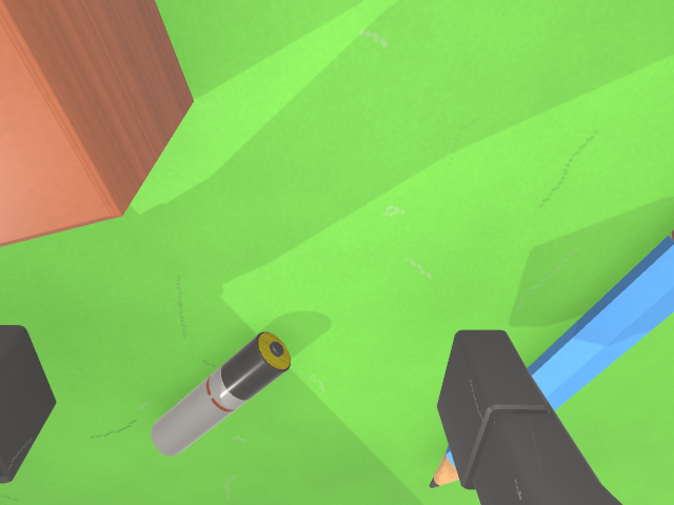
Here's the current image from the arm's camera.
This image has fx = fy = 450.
Question: I'd like to know which is nearer the camera: the spot at x=315, y=389 or the pencil at x=634, y=305.
Answer: pencil at x=634, y=305

Question: The battery at x=221, y=394 to the spot at x=257, y=351, how far (centimeters)?
Answer: 1.5

Question: Compared with the battery at x=221, y=394, is the spot at x=662, y=390 closer to the camera? Yes or no?
Answer: no

Question: From where this photo was taken, how far away is the spot at x=533, y=126 (centimeters)?
Answer: 8.3

